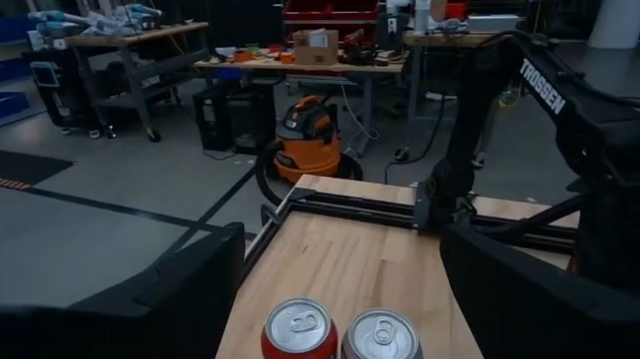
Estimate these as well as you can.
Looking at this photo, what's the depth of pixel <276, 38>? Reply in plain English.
Maybe 411 centimeters.
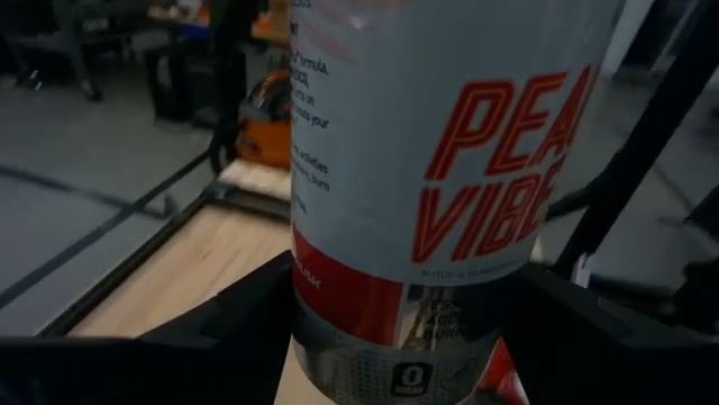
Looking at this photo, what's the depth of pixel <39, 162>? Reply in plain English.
Maybe 219 centimeters.
